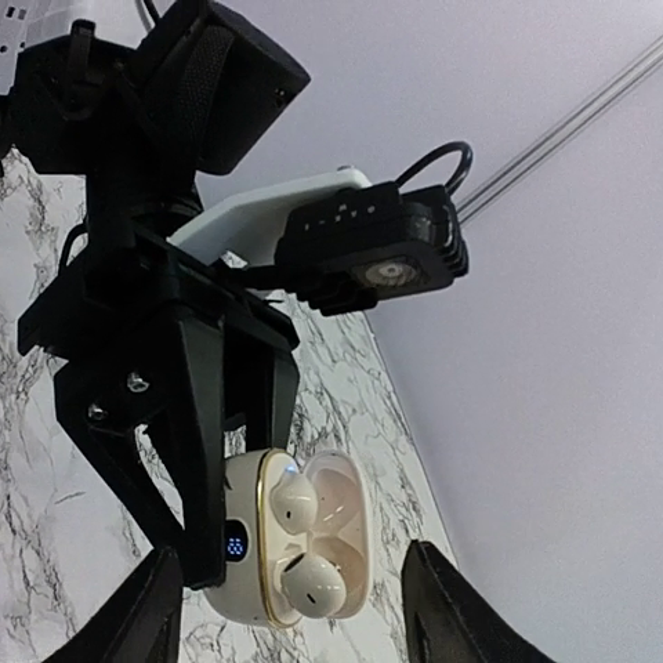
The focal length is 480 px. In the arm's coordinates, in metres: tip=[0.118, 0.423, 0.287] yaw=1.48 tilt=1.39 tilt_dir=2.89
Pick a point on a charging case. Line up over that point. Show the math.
Charging case: at (250, 597)
Spot straight below the gripper: (10, 651)
Offset right in the image: about 0.012 m
Offset up in the image: about 0.003 m
Image right, in the arm's axes = (cos(yaw), sin(yaw)) = (cos(1.48), sin(1.48)) = (0.091, 0.996)
Image up, in the arm's axes = (-sin(yaw), cos(yaw)) = (-0.996, 0.091)
Move = offset right * image right + offset up * image up = 0.012 * (0.091, 0.996) + 0.003 * (-0.996, 0.091) = (-0.002, 0.012) m
Goal = tip + move = (0.118, 0.423) + (-0.002, 0.012) = (0.116, 0.435) m
Length of the move = sqrt((-0.002)^2 + 0.012^2) = 0.012 m
Lined up before moving (within 0.02 m)? 0.012 < 0.02, so yes
